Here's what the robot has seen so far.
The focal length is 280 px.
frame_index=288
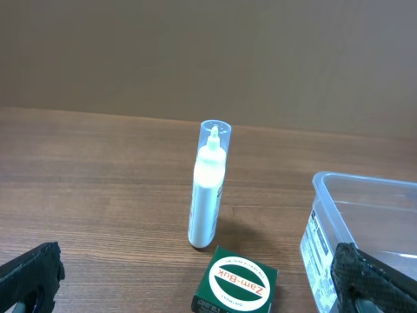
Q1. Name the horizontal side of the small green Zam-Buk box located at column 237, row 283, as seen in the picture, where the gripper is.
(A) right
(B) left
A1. (B)

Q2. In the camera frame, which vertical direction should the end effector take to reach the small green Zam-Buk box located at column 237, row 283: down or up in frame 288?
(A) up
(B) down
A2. (B)

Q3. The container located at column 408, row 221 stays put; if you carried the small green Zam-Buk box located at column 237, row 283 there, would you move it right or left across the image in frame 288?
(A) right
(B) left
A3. (A)

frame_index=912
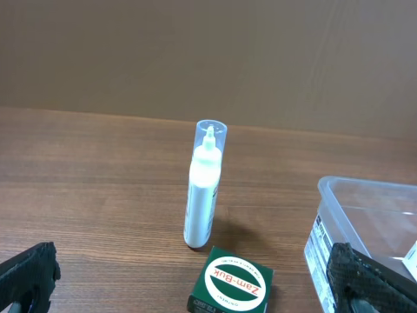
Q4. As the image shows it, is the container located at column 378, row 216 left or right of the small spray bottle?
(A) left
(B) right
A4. (B)

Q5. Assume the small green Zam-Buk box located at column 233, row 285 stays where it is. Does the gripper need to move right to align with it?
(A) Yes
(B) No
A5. (A)

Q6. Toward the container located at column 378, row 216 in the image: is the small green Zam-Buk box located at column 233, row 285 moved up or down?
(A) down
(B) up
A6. (B)

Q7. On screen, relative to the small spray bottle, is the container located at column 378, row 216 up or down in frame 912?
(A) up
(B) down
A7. (B)

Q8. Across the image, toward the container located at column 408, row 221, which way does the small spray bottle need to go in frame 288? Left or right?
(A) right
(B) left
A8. (A)

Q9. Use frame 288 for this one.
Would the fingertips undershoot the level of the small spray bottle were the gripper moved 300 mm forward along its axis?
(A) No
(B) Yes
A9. (A)

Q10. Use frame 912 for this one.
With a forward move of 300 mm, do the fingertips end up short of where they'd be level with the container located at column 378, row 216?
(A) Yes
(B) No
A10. (B)

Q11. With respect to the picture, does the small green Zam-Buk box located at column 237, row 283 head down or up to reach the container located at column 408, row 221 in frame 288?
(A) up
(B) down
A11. (A)

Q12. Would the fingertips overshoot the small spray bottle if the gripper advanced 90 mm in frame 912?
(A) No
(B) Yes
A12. (A)

